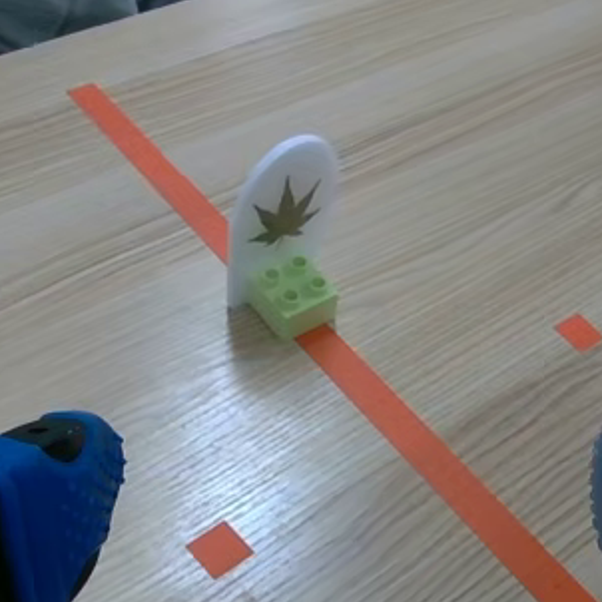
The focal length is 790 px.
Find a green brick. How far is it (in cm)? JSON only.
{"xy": [296, 300], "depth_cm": 36.9}
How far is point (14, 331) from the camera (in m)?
0.376
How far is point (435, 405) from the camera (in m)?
0.363
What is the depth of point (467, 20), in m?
0.558
